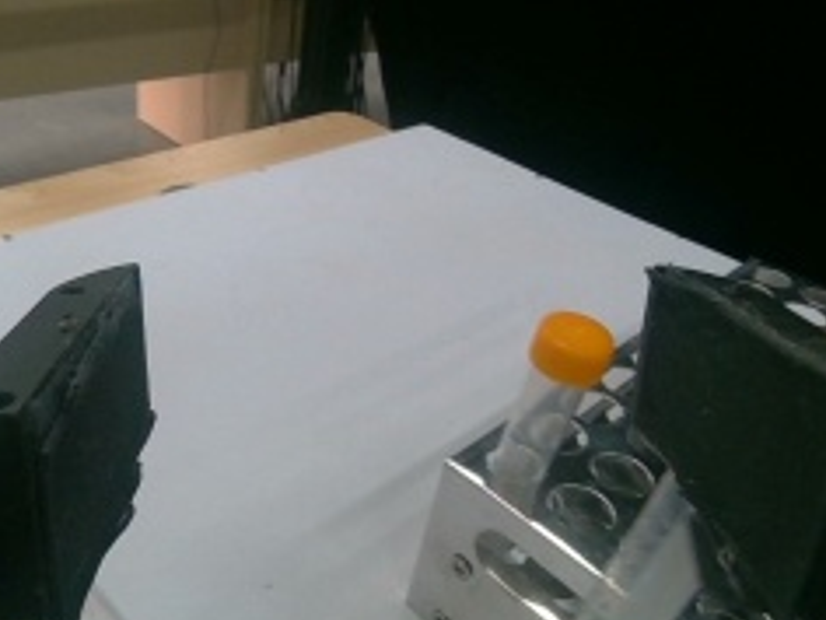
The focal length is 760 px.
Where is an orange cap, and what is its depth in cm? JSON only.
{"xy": [568, 345], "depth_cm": 20.1}
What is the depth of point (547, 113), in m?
1.289
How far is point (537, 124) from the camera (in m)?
1.314
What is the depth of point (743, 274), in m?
0.368
